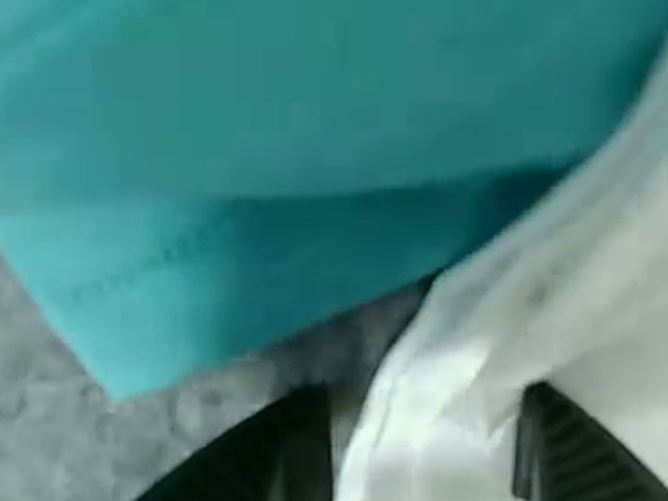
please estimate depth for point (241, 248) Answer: Roughly 12.2 cm.
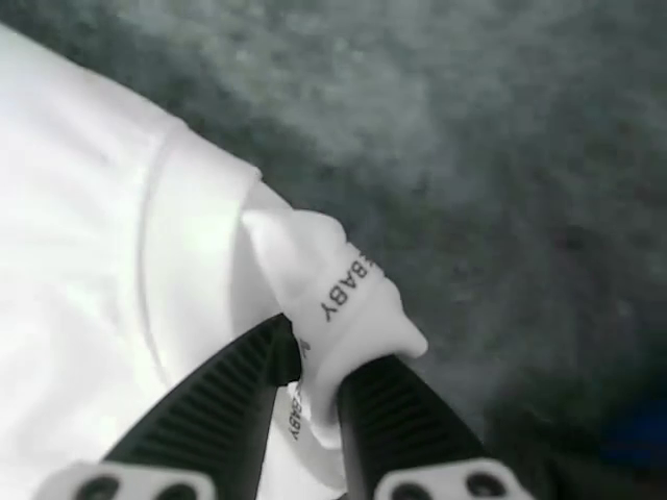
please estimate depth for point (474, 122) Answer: Roughly 11.4 cm.
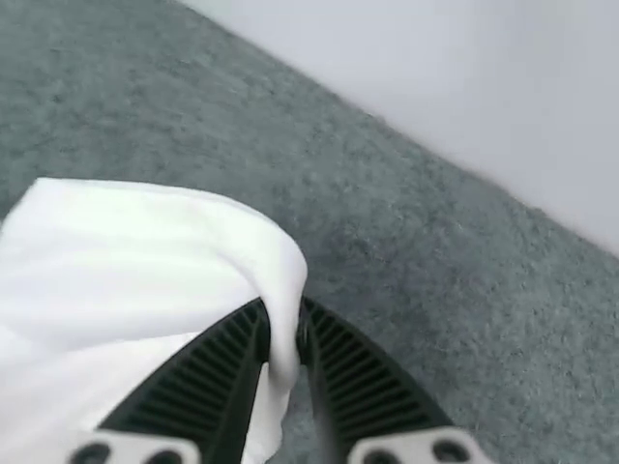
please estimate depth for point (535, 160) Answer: Roughly 29.5 cm.
